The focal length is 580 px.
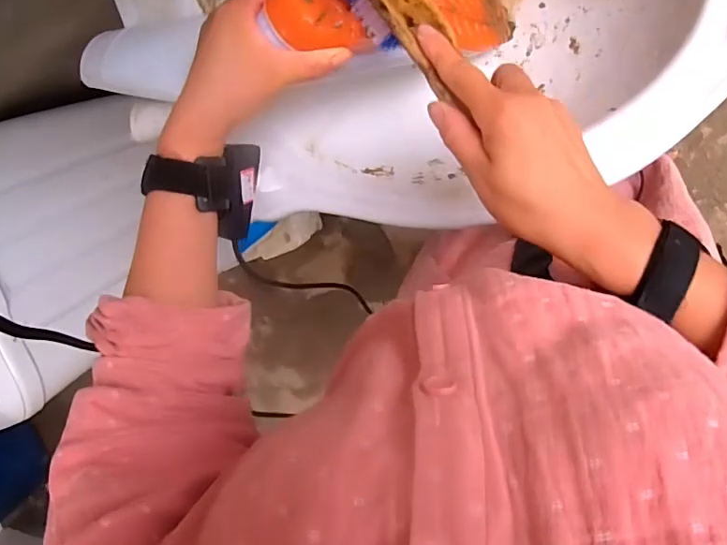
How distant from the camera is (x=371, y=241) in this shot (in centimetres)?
140.4

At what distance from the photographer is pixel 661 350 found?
215mm

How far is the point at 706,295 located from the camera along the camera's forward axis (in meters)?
0.256

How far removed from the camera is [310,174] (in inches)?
20.12

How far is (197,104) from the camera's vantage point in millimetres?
354

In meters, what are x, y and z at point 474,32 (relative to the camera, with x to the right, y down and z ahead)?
(0.084, -0.195, 0.431)

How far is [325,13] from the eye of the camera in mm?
339

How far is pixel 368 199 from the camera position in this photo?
490 millimetres

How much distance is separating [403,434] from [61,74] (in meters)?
0.684

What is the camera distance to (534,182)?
288 millimetres

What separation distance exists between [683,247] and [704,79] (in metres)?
0.177

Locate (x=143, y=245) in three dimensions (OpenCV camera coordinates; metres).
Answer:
(-0.140, -0.019, 0.348)

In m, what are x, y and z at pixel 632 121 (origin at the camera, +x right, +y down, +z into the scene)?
(0.197, -0.116, 0.386)

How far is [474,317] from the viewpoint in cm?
27.6

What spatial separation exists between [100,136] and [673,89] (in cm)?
76.3
